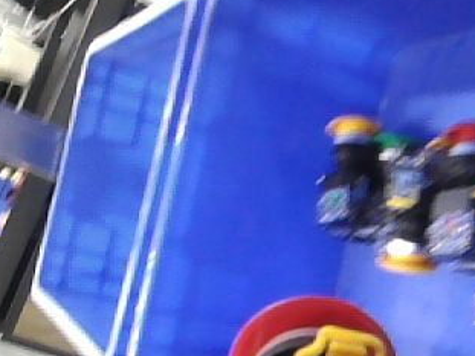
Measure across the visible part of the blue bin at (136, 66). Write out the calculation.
Real size ≈ 32.3 cm
Opposite edges: (74, 342), (148, 11)
Size in pixels = √((148 - 74)² + (342 - 11)²) = 339 px
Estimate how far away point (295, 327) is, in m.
0.158
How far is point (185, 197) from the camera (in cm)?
55.2
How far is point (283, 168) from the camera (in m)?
0.584
